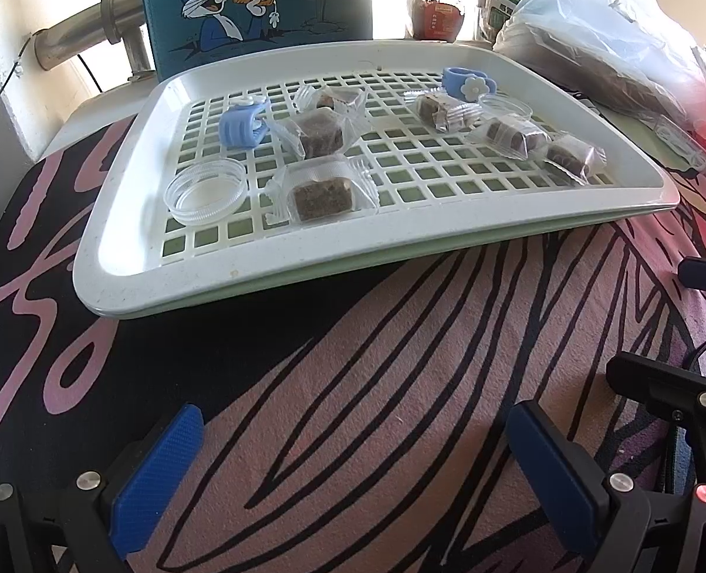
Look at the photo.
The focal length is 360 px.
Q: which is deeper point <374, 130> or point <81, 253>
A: Point <374, 130>
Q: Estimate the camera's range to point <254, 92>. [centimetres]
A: 25.2 centimeters
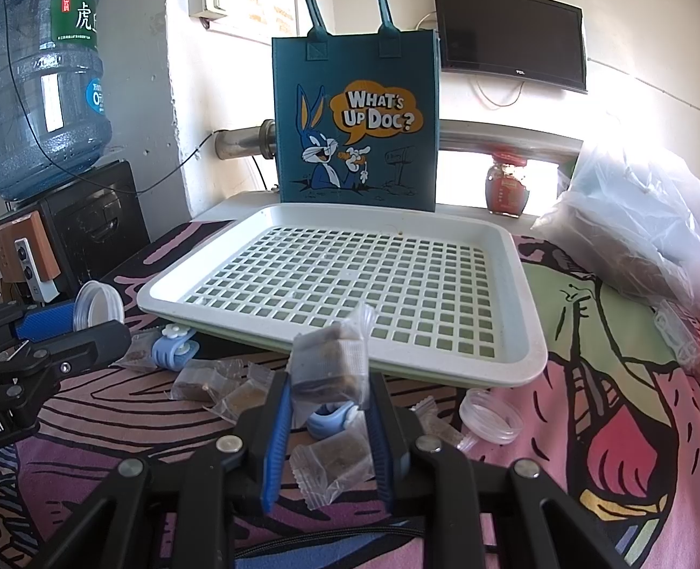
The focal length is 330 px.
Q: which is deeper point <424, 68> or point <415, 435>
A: Point <424, 68>
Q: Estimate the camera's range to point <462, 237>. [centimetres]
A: 37.0 centimeters
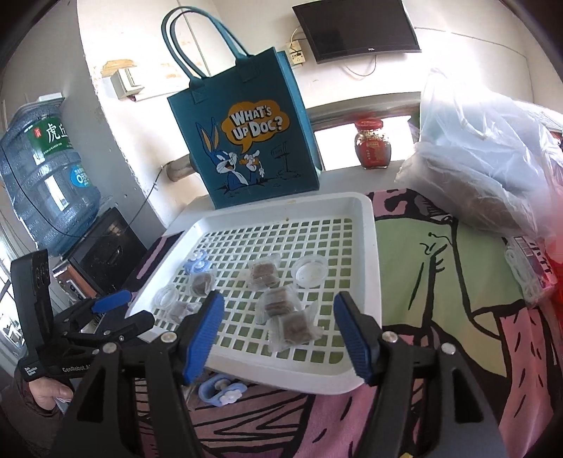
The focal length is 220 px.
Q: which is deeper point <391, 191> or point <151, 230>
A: Point <151, 230>
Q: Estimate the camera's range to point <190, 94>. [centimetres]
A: 34.8 centimeters
